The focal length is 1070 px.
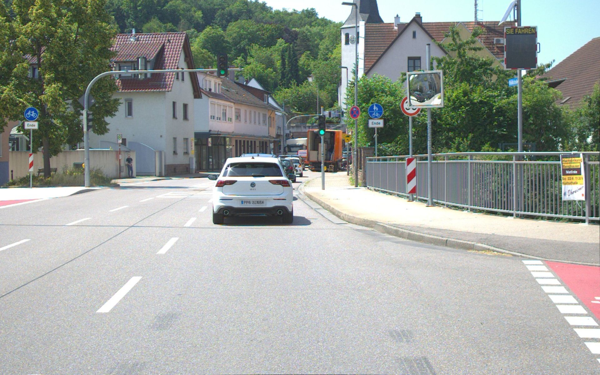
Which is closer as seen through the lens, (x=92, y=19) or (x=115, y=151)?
(x=92, y=19)

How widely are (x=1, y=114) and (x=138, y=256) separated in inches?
1444

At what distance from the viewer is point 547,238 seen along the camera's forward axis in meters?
16.7

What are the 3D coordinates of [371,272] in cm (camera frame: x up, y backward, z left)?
(-113, -1374, -94)

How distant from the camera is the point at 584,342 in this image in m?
8.97

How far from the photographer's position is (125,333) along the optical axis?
931 centimetres

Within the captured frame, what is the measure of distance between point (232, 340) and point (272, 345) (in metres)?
0.41

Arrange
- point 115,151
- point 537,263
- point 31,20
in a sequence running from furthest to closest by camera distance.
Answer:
point 115,151 > point 31,20 > point 537,263

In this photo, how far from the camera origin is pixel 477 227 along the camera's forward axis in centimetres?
1911

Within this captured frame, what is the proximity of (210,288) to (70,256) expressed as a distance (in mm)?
4531

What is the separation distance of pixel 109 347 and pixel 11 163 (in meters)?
52.9

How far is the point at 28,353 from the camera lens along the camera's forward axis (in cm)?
836

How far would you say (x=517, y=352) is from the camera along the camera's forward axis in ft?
27.9

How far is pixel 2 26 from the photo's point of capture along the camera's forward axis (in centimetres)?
5055

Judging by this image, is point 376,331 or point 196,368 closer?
point 196,368

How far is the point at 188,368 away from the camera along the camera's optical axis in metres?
7.80

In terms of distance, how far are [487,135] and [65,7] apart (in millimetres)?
21137

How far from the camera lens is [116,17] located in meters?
53.1

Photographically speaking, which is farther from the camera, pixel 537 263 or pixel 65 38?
pixel 65 38

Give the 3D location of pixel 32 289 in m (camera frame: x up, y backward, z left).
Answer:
(-1.20, -12.29, 3.05)

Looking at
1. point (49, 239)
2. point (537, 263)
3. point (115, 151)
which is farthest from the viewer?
point (115, 151)

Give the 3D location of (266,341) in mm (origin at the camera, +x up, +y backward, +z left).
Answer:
(-1318, -9021, 266)

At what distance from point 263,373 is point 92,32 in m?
46.0
